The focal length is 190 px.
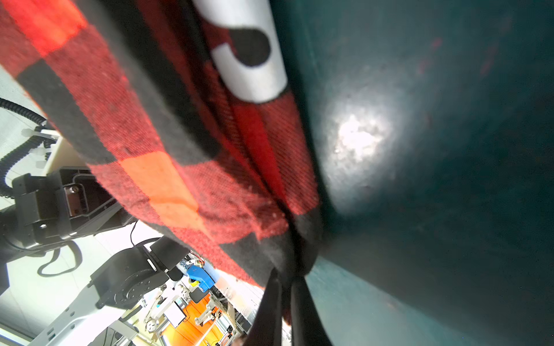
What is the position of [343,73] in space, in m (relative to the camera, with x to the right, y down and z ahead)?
(0.015, -0.021, 0.046)

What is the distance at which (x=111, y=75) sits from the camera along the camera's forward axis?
0.200 feet

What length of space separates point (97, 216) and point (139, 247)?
0.211 meters

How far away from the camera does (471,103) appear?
3.5cm

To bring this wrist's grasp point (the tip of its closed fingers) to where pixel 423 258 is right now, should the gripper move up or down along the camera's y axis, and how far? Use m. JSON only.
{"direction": "up", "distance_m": 0.024}

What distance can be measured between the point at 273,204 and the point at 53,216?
0.238 metres

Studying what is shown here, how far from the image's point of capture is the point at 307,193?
6.4 centimetres

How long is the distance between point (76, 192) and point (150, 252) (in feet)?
0.742

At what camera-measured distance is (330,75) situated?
0.158 ft

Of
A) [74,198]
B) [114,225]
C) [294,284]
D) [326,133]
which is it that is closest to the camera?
[326,133]

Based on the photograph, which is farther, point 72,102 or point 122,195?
point 122,195

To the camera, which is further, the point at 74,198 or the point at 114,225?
the point at 114,225

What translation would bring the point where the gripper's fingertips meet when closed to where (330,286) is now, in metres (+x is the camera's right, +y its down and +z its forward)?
(0.030, 0.014, 0.017)

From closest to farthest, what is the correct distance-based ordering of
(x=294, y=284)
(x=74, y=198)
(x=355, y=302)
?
(x=294, y=284) → (x=355, y=302) → (x=74, y=198)

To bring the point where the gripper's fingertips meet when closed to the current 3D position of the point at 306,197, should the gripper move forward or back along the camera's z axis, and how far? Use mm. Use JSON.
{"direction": "back", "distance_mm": 30}

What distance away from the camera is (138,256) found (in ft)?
1.145

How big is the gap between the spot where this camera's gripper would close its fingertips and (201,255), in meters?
0.041

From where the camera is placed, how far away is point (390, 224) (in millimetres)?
61

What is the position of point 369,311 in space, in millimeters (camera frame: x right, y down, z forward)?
(45, 68, 98)

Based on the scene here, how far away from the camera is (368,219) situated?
0.217 ft

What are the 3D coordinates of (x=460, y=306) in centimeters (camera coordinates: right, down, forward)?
(5.6, 4.0, 6.0)

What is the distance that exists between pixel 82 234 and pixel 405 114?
0.275m

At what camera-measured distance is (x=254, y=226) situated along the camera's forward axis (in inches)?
2.72

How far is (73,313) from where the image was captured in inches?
11.63

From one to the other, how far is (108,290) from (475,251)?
1.460 feet
